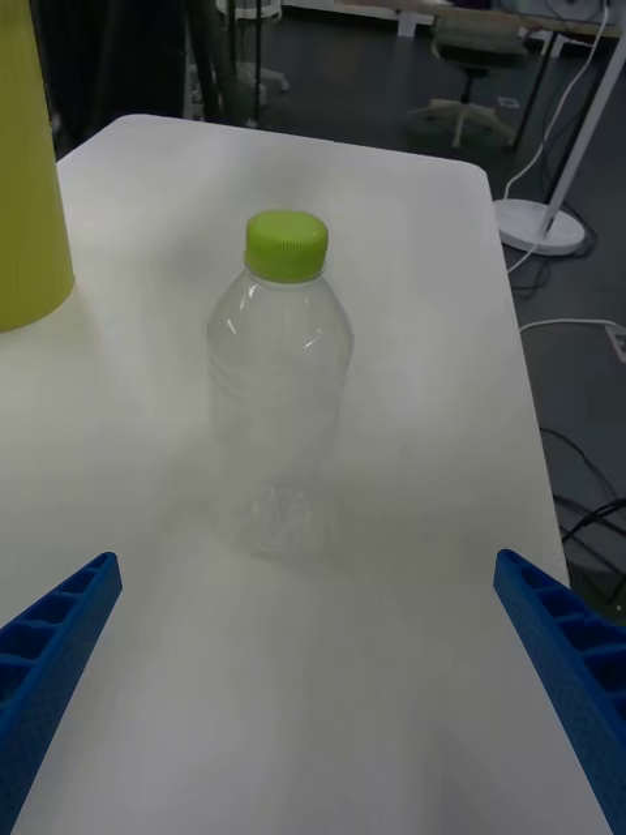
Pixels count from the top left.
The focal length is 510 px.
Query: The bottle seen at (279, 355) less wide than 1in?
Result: Nope.
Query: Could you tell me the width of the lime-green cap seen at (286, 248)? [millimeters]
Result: 29mm.
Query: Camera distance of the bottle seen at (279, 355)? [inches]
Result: 8.0in.
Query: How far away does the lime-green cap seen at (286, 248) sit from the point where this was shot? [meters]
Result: 0.179m.
